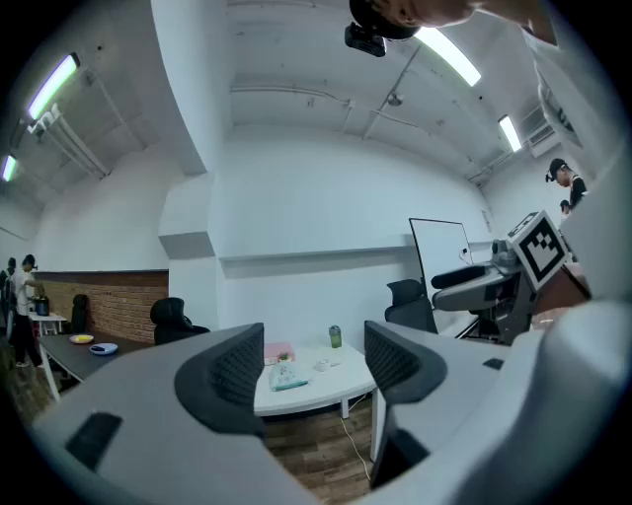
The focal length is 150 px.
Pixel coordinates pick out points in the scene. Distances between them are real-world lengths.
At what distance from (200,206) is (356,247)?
1237 millimetres

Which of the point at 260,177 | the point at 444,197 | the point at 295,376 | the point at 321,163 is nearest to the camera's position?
the point at 295,376

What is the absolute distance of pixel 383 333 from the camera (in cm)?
7.0

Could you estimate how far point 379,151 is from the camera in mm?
1690

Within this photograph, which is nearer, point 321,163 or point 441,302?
point 441,302

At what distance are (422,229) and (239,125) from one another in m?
2.328

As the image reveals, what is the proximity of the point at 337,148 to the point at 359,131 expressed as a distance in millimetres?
531

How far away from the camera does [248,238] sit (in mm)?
1057

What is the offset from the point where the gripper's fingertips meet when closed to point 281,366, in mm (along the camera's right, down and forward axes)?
(-176, 529, 521)

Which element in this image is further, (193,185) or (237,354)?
(193,185)

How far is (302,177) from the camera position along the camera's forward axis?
51.17 inches

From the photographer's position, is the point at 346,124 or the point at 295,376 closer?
the point at 295,376

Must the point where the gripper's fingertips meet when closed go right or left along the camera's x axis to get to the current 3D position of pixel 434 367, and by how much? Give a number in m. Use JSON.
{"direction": "right", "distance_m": 0.033}

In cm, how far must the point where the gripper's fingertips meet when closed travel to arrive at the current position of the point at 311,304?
115.6

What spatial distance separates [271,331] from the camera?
3.524 ft

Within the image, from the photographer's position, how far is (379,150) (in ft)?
5.581

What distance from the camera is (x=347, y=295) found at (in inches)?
50.47

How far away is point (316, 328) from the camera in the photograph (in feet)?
3.783

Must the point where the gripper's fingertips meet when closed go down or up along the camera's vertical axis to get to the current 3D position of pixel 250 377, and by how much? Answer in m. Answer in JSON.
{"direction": "down", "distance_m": 0.020}

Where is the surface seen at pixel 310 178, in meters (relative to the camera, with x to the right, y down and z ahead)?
(-0.045, -0.689, 1.316)

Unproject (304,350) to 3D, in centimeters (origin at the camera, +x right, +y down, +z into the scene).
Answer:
(-7.6, 71.3, 94.8)

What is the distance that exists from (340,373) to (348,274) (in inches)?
33.03

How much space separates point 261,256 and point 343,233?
2.269 feet

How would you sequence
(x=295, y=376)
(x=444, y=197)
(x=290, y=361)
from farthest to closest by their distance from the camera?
(x=444, y=197)
(x=290, y=361)
(x=295, y=376)

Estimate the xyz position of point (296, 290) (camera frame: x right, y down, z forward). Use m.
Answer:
(-0.154, 0.326, 1.202)

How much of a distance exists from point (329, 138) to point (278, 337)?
2157 mm

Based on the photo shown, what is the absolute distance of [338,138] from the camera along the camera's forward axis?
1578 mm
